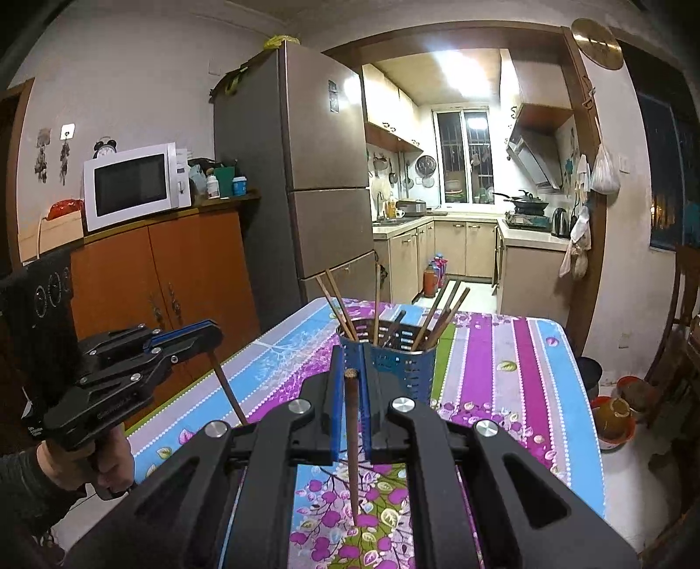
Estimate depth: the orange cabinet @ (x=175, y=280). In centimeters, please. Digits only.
80.8
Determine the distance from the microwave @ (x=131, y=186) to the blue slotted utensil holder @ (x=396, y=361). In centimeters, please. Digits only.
91.7
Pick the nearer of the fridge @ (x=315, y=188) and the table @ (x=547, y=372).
table
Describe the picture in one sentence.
Two black grippers are over a table with a colourful floral, striped cloth and a slotted basket of sticks, with a fridge, a microwave and a kitchen behind.
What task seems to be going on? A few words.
Sorting sticks with a basket
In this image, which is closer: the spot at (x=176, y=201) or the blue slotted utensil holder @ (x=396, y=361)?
blue slotted utensil holder @ (x=396, y=361)
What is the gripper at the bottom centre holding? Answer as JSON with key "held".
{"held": "thin brown stick"}
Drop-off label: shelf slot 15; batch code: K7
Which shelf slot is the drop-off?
The drop-off is shelf slot 15.
